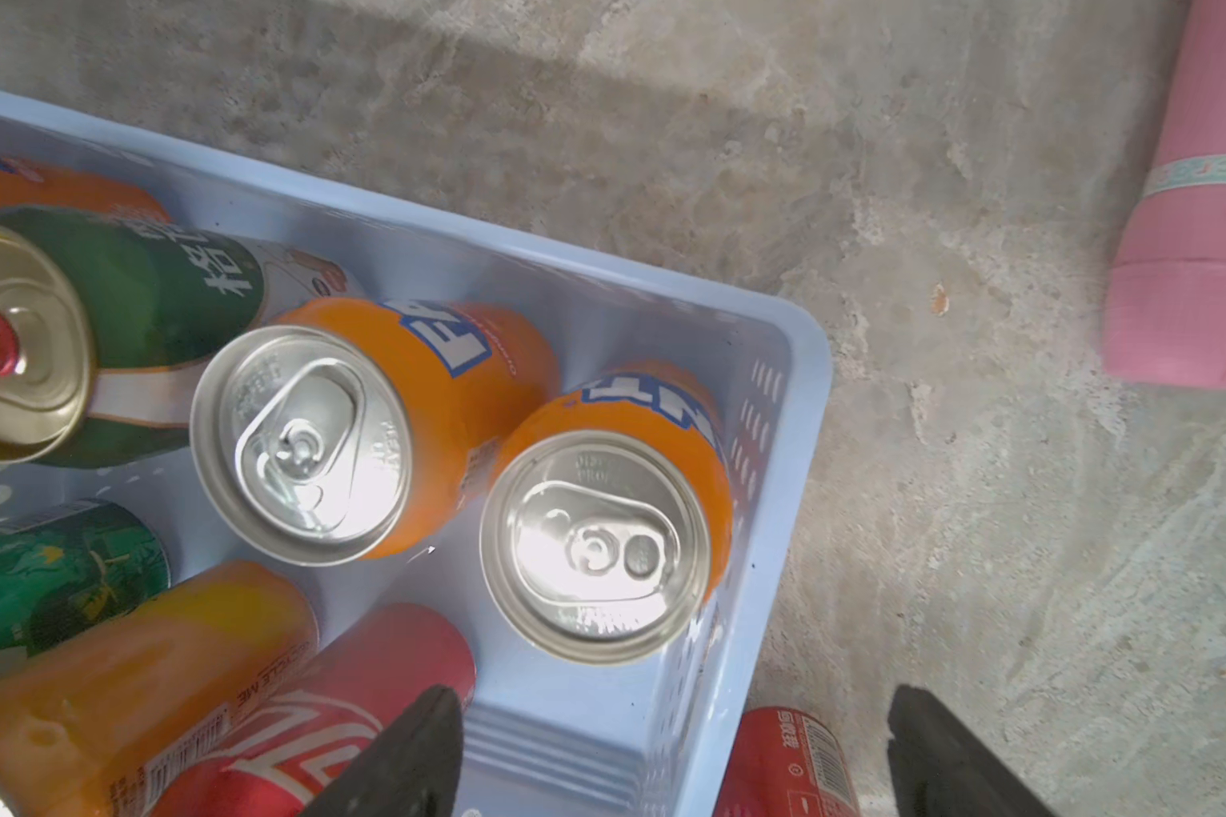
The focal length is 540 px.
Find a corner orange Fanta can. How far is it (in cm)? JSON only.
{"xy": [609, 510], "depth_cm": 12.4}
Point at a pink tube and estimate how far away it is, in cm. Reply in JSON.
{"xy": [1201, 266], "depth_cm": 17.4}
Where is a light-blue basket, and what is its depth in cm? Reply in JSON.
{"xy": [598, 750], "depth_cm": 26.3}
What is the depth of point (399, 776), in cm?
6.9
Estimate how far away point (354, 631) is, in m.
0.235
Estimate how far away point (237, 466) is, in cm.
13.0
